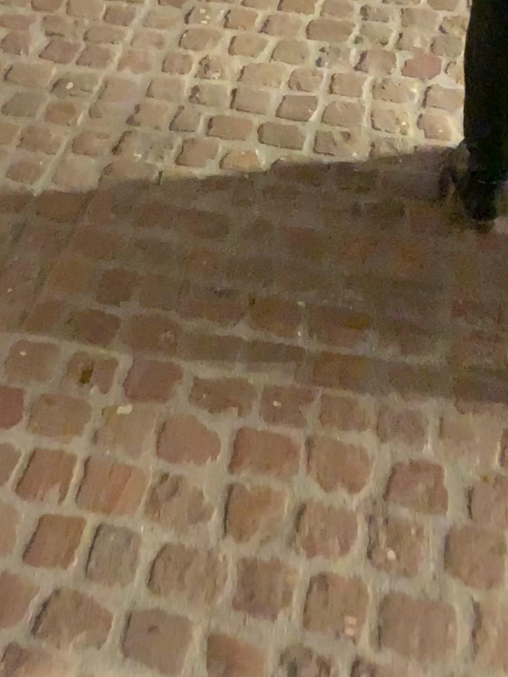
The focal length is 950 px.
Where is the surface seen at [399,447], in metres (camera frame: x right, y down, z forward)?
(0.23, 0.17, 1.54)

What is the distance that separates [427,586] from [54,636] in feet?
1.70

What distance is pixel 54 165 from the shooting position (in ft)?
6.54

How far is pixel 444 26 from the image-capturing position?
2452 millimetres

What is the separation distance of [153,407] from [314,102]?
3.15 feet

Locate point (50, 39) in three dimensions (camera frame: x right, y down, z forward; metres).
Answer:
(-0.51, -0.76, 2.34)

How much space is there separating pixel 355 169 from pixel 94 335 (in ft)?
2.31

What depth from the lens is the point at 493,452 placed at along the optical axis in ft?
5.05

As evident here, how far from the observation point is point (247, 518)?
4.71 feet

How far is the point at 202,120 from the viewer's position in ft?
7.00

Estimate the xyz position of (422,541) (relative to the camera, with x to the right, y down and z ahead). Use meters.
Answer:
(0.24, 0.29, 1.42)

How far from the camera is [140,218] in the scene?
189 centimetres

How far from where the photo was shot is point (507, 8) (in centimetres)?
155

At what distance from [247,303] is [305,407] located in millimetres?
249

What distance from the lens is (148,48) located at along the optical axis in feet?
7.66

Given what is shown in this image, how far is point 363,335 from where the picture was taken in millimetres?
1697
